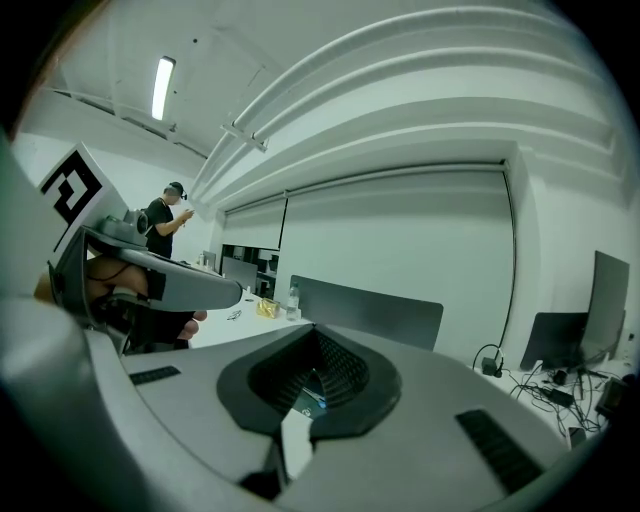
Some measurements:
**So how far away from us is the spot at (433, 198) in this picture?
(A) 61.8 inches
(B) 29.8 inches
(C) 14.4 inches**
(B) 29.8 inches

**Depth estimate for the spot at (446, 213), please.
(A) 16.1 inches
(B) 27.8 inches**
(B) 27.8 inches

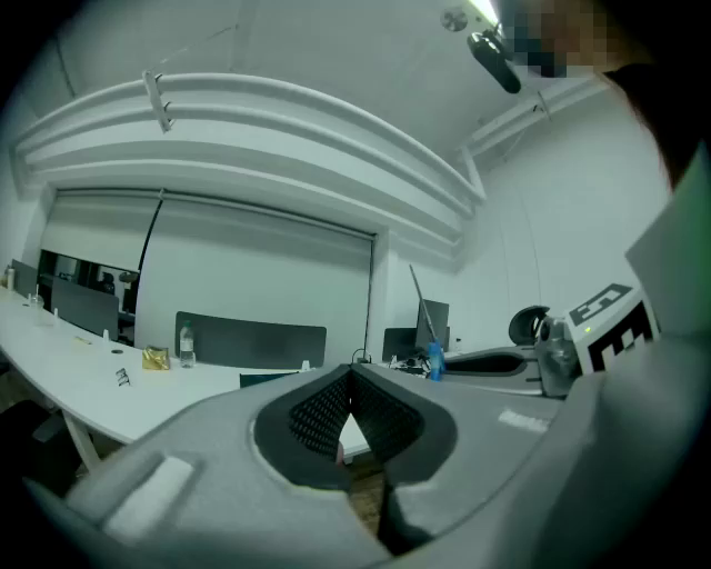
**So how far away from us is the spot at (493, 307) in this picture?
(A) 55.3 inches
(B) 28.5 inches**
(A) 55.3 inches

**Depth estimate for the spot at (378, 182), please.
(A) 48.9 inches
(B) 108.8 inches
(C) 72.9 inches**
(A) 48.9 inches

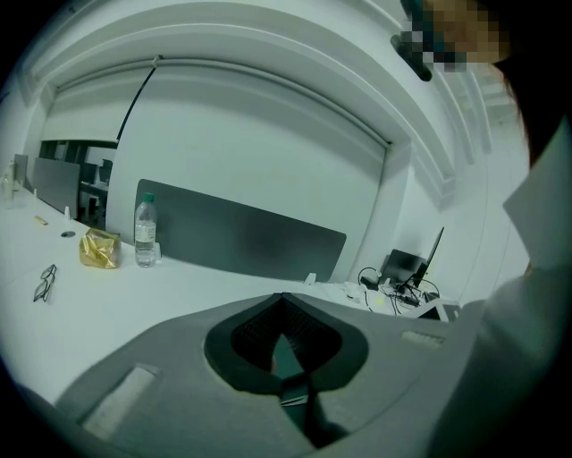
**So how far away from us is the spot at (208, 292) in this picture?
(A) 19.7 inches
(B) 13.2 inches**
(B) 13.2 inches

**Depth estimate for the spot at (391, 286), please.
(A) 30.0 inches
(B) 18.6 inches
(C) 11.6 inches**
(A) 30.0 inches

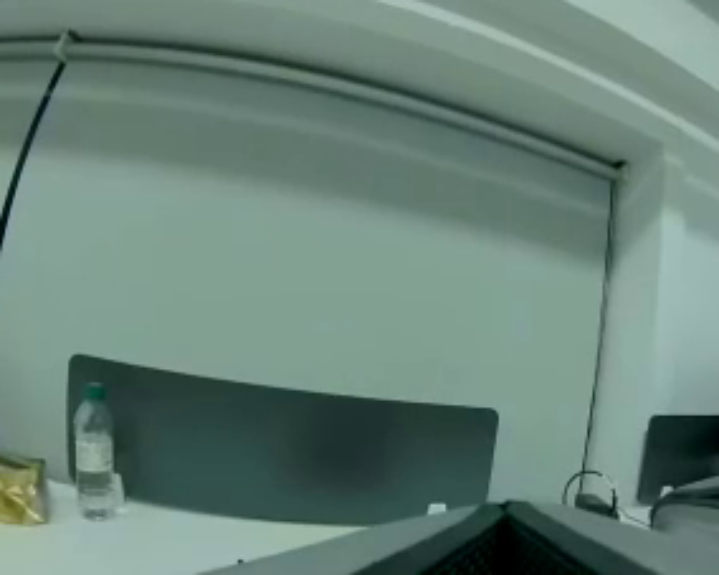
**So how far away from us is the spot at (626, 307) in this picture?
(A) 59.4 inches
(B) 97.3 inches
(C) 36.3 inches
(D) 22.1 inches**
(C) 36.3 inches

**Depth estimate for the spot at (573, 444), please.
(A) 19.6 inches
(B) 37.8 inches
(C) 10.2 inches
(D) 5.3 inches**
(B) 37.8 inches

